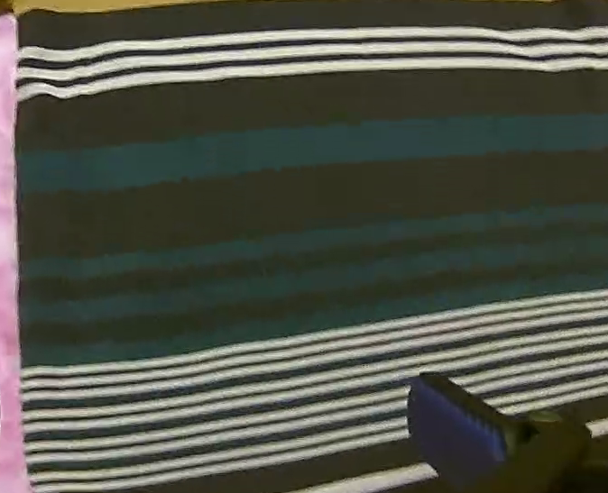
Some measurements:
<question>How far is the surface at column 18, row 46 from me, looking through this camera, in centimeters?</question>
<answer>Approximately 39.9 centimeters.</answer>
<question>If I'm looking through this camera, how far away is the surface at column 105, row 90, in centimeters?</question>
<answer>It's roughly 39.6 centimeters from the lens.</answer>
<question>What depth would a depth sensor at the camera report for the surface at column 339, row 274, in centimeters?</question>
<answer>The camera is 37.7 centimeters from the surface at column 339, row 274.</answer>
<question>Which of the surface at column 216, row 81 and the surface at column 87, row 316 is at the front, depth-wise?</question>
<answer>The surface at column 87, row 316 is closer.</answer>
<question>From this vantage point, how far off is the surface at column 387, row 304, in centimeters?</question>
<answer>It's roughly 37.4 centimeters from the lens.</answer>
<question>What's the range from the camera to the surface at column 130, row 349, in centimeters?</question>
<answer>Around 34.7 centimeters.</answer>
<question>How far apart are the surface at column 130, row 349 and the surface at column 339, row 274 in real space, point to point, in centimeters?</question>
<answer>Looks like 12.2 centimeters.</answer>
